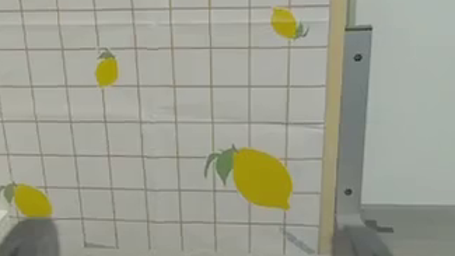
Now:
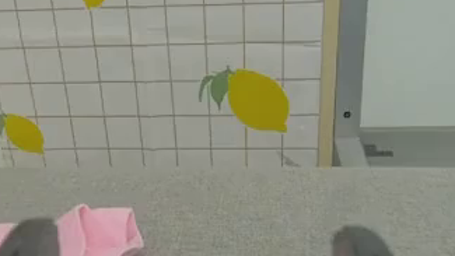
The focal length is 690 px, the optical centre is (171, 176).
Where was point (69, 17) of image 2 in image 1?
[82, 94]
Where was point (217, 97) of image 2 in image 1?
[222, 173]
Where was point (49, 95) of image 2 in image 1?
[59, 167]
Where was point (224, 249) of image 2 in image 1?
out of view
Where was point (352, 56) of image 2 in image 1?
[353, 137]
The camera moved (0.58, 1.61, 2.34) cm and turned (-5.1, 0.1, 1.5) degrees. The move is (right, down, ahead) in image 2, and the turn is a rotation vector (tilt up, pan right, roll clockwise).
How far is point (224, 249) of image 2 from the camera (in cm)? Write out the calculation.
Match in image 1: out of view, so can't triangulate
Depth by eye ≈ 33.2 cm
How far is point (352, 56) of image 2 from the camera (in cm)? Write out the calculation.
Match in image 1: (353, 137)
Lens distortion: small
Corrected for the turn = (353, 137) rotated by (5.1, -0.1, -1.5) degrees = (352, 70)
Parallax in y = 70 - 56 = 14 px
Pixels from centre = 70 - 176 = -106 px
Depth = (focal length × move down - pixels from centre × move ahead) / parallax = (690 × 1.61 - (-106) × 2.34) / 14 = (1110.9 - (-248.04)) / 14 = 1358.94 / 14 = 97.1 cm
